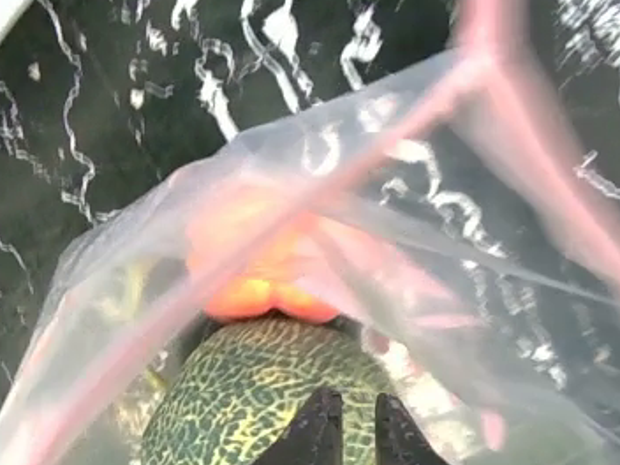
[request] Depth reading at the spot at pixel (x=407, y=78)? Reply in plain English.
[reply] 37 centimetres from the camera.
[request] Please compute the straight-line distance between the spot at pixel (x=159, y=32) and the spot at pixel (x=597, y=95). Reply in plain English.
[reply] That's roughly 23 centimetres.
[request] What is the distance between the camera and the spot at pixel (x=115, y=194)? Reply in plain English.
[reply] The camera is 36 centimetres from the spot at pixel (x=115, y=194).
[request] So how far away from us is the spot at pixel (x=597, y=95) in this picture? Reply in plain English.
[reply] Its depth is about 38 centimetres.
